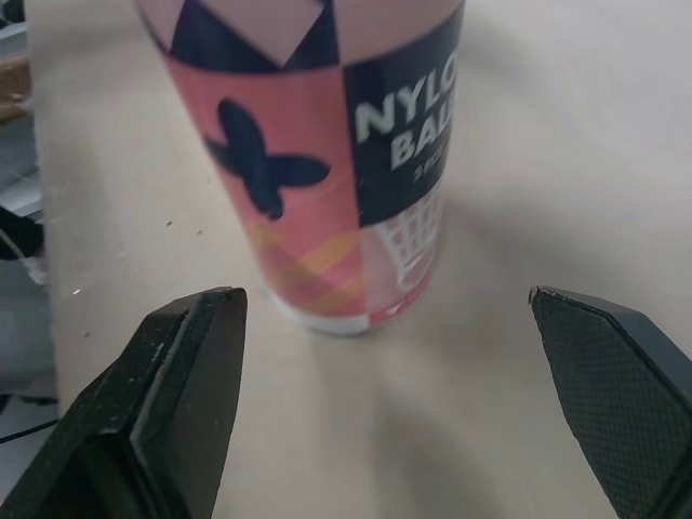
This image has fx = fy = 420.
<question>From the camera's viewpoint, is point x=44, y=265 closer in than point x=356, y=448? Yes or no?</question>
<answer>No</answer>
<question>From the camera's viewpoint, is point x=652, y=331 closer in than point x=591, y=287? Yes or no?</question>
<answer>Yes</answer>
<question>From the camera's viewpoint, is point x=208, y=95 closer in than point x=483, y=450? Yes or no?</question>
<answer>Yes</answer>
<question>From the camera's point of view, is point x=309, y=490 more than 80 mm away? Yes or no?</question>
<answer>Yes</answer>
